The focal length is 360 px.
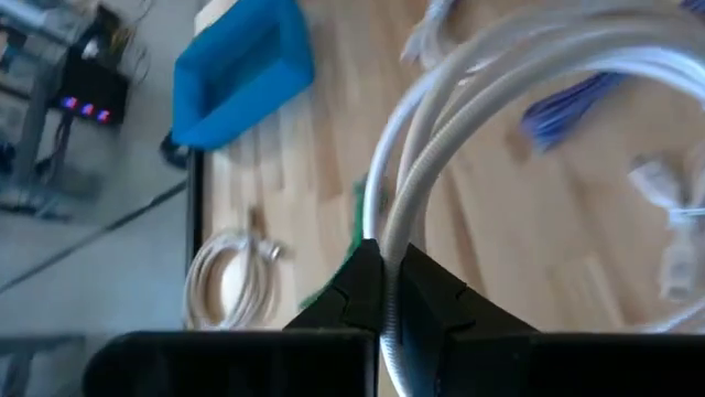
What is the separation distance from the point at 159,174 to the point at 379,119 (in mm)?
2604

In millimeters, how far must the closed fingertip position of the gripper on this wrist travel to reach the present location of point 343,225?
313

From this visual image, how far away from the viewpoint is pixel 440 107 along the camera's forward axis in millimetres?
96

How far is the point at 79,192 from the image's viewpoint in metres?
3.195

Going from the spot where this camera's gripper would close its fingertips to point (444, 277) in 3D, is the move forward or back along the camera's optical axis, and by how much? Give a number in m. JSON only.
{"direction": "back", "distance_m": 0.030}

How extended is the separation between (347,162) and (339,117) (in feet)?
0.226

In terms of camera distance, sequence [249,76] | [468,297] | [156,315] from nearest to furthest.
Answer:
[468,297]
[249,76]
[156,315]

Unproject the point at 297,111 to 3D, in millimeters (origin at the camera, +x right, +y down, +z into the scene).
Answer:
(-83, -131, 520)

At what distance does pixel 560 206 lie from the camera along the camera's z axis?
0.296 metres

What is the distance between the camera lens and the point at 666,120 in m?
0.270

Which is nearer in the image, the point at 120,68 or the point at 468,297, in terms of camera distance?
the point at 468,297

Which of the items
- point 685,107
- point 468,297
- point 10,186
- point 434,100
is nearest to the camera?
point 468,297

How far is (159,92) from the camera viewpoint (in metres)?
2.971

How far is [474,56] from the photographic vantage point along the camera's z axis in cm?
9.5

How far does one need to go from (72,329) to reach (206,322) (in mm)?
2948

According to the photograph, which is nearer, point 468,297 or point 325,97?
point 468,297

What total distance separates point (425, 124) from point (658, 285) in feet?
0.852

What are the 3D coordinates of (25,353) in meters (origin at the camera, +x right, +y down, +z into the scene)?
(-2.286, 1.054, 2.456)

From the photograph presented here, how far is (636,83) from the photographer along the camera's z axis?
28.8cm

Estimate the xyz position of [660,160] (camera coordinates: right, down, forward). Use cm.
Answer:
(23.1, -3.1, 26.6)

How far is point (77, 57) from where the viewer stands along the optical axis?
3.048 meters

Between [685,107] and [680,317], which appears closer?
[680,317]

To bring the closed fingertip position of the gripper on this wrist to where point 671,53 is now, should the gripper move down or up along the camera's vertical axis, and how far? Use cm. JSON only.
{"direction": "up", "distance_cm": 5.7}

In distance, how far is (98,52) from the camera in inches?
139.49

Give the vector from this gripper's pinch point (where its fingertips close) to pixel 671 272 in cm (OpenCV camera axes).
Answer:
(19.8, 2.8, 12.3)

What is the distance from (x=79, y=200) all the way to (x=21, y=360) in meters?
1.295

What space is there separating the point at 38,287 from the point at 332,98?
12.966ft
